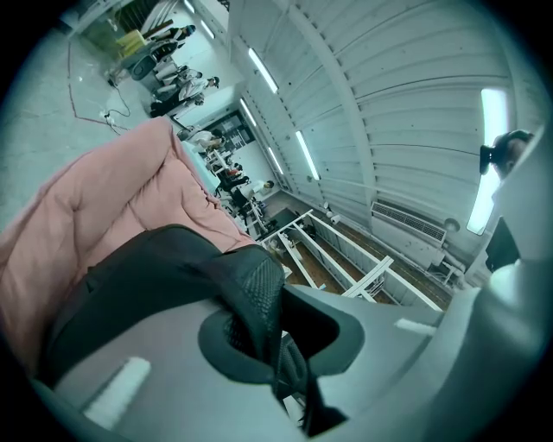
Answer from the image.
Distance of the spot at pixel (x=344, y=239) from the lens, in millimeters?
1970 millimeters.

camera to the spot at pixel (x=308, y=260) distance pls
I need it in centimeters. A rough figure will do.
273 centimeters.

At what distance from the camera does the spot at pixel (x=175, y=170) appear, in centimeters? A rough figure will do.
31 centimeters.

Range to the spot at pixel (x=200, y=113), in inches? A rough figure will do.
140 inches.

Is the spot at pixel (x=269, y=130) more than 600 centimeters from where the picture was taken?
No.

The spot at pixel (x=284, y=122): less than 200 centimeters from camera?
No.

